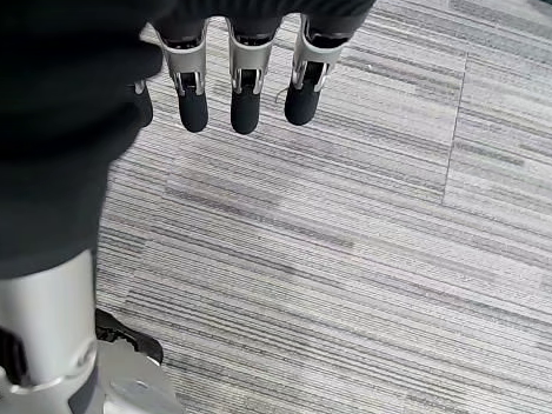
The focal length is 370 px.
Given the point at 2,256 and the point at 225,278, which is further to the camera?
the point at 225,278

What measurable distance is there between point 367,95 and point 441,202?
21.5cm

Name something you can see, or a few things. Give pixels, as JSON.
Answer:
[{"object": "grey striped carpet", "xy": [425, 268]}]

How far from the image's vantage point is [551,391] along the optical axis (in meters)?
0.61

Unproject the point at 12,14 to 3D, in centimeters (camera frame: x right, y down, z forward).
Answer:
(-4.7, -3.4, 6.1)

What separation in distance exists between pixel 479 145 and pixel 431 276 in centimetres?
24.2

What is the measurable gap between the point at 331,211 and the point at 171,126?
0.29 m

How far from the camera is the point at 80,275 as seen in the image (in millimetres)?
103

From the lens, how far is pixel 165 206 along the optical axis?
0.56 m

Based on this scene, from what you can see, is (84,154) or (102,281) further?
(102,281)

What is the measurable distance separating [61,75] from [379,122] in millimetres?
641

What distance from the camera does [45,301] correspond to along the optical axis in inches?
3.80

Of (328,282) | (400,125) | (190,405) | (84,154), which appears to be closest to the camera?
(84,154)

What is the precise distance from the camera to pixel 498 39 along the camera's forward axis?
735mm

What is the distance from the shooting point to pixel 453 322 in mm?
605

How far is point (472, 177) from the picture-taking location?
0.67 metres

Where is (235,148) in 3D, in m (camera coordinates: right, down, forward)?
(-0.066, -0.096, 0.606)

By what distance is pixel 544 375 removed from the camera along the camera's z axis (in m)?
0.61
